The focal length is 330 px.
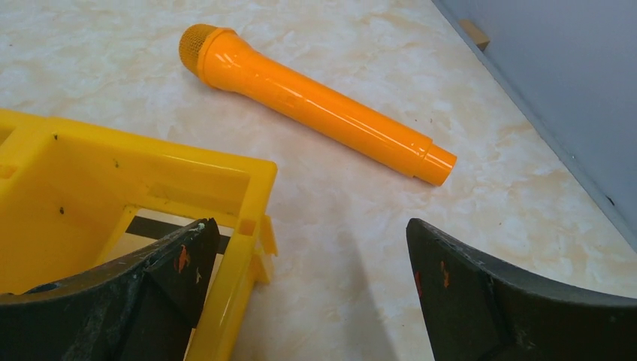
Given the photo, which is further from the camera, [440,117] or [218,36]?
[440,117]

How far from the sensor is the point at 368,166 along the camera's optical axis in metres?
0.247

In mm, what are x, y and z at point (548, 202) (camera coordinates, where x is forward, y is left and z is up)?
(236, -169, -15)

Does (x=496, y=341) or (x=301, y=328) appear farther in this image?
(x=301, y=328)

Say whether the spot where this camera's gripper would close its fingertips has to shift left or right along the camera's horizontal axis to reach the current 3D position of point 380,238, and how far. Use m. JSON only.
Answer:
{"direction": "right", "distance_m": 0.045}

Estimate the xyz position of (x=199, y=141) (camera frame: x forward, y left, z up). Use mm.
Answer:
(255, 94, 33)

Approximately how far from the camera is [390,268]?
206 mm

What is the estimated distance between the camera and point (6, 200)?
13.9cm

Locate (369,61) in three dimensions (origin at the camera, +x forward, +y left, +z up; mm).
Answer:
(313, -49, 117)

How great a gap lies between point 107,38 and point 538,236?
41.4 cm

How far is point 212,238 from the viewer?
14.3 cm

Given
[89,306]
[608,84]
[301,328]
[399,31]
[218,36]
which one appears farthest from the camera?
[399,31]

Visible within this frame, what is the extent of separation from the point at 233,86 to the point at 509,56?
313mm

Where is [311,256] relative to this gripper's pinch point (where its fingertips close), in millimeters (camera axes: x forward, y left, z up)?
(60, 1, -27)

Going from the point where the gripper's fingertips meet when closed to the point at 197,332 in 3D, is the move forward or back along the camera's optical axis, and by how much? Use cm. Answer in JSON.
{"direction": "back", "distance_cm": 3.6}

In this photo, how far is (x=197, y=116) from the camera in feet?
0.879

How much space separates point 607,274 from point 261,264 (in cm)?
22.3

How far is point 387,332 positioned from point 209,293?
0.113 meters

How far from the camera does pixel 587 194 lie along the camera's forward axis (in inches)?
9.54

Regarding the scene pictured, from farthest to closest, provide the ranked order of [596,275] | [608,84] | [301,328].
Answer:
[608,84] > [596,275] > [301,328]

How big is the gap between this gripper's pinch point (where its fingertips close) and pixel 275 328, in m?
0.076

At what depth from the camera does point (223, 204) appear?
17.4 cm

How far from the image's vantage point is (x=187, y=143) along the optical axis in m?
0.253

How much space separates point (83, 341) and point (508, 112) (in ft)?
1.050

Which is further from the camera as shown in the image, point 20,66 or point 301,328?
point 20,66

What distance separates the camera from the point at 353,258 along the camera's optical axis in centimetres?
20.9

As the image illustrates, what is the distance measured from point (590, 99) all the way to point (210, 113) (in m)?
0.336
